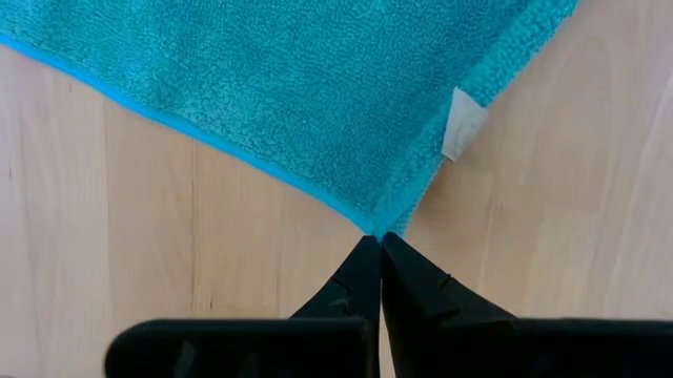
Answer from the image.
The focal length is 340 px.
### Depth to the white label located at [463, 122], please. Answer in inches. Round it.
5 in

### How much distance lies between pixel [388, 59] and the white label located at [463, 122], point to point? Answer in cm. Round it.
4 cm

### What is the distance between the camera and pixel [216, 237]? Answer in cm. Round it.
16 cm

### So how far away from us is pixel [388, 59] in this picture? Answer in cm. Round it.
14 cm

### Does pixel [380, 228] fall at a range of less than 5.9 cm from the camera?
No

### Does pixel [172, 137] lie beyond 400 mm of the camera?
No

